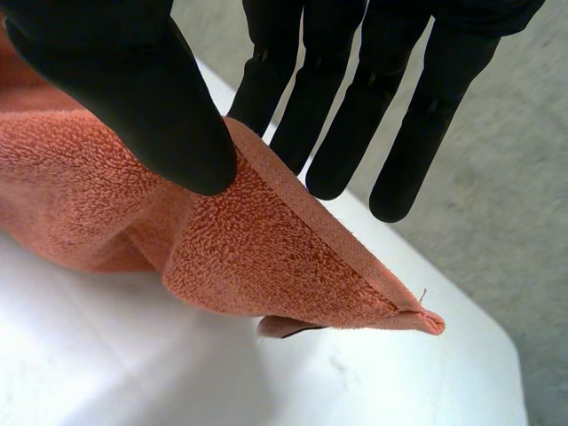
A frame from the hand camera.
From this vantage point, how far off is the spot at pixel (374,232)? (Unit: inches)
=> 24.4
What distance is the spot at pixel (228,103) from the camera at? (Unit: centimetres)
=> 71.9
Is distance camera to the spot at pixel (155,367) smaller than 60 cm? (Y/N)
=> Y
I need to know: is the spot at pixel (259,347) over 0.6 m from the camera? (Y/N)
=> N
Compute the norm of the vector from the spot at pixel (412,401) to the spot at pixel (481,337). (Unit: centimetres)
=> 26.3
